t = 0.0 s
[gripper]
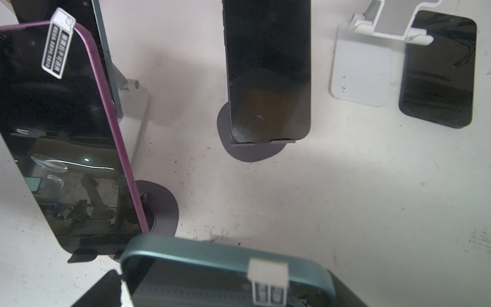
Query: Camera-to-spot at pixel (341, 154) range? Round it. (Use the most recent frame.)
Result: 26 cm.
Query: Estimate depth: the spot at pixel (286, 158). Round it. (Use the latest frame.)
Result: 26 cm.
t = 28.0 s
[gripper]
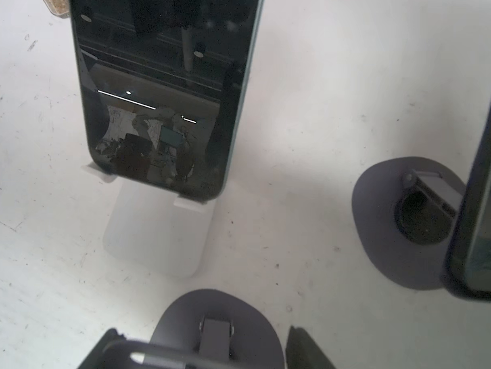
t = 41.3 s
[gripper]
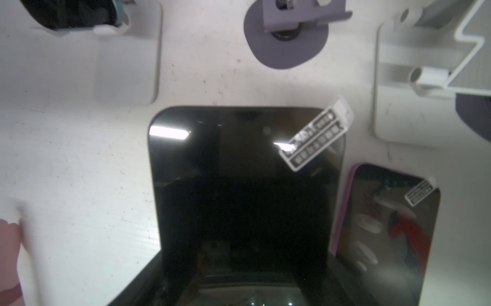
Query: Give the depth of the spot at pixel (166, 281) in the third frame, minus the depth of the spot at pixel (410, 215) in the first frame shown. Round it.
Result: -18 cm.
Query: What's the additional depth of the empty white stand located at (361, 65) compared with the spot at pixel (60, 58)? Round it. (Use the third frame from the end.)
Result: 19 cm.
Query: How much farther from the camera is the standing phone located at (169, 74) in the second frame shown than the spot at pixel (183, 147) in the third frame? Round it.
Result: 4 cm.
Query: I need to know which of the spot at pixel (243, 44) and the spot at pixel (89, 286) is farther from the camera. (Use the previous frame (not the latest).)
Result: The spot at pixel (89, 286).
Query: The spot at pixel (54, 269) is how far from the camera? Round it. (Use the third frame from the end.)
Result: 20 cm.
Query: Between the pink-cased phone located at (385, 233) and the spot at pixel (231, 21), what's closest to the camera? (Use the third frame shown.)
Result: The pink-cased phone located at (385, 233).
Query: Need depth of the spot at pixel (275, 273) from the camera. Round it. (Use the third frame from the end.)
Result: 6 cm.
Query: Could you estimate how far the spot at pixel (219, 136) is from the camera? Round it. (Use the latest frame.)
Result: 6 cm.
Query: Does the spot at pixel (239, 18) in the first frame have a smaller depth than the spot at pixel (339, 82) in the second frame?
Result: Yes.
